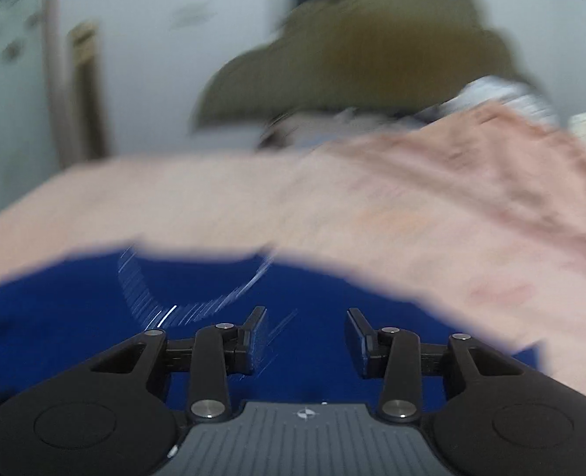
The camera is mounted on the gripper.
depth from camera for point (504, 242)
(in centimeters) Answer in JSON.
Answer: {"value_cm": 35.7}
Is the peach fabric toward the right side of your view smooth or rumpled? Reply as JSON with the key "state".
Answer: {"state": "rumpled"}
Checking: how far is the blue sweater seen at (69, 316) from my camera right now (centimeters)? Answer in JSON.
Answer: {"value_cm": 26.1}
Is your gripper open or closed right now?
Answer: My gripper is open.
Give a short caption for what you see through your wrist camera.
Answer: Dark blue cloth on peach fabric
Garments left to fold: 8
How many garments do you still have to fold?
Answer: I still have 8 garments to fold.
